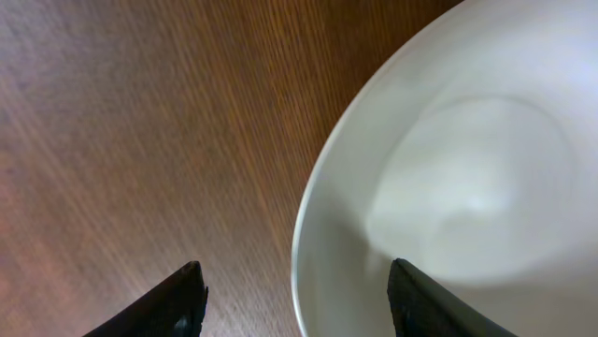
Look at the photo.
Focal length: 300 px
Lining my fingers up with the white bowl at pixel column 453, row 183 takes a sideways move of 8.1 centimetres right.
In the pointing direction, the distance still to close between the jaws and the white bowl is 6.8 centimetres.
